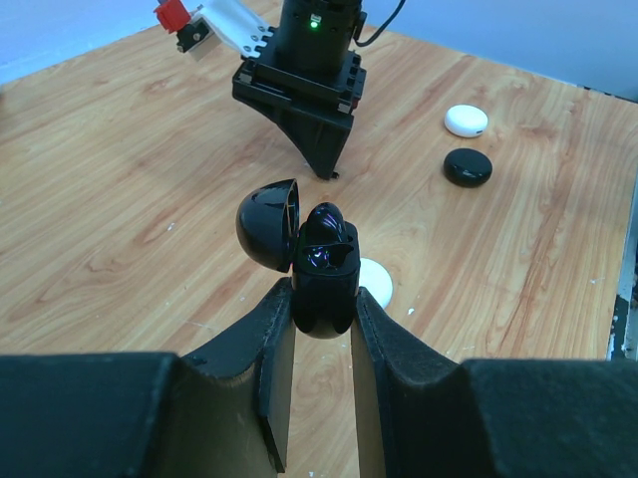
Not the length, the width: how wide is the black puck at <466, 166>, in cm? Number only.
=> 4.7
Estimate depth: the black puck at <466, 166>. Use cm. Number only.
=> 39.1
